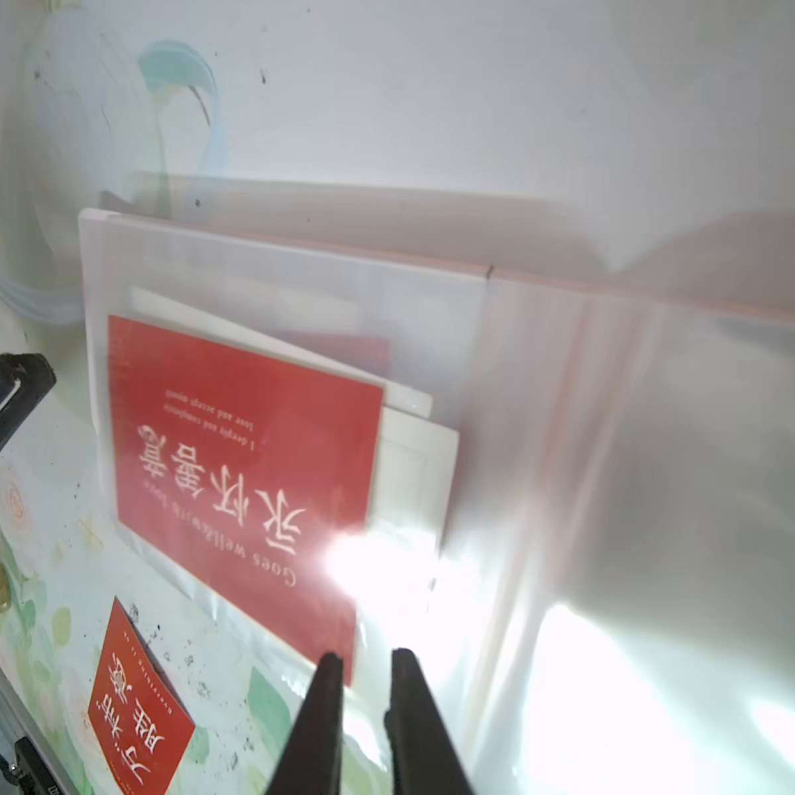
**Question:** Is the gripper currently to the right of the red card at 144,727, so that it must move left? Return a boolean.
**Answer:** true

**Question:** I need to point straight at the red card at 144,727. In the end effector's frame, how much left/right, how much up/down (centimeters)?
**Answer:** 14.4 left, then 21.0 down

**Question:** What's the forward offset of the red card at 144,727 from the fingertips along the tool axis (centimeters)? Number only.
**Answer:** 11.1

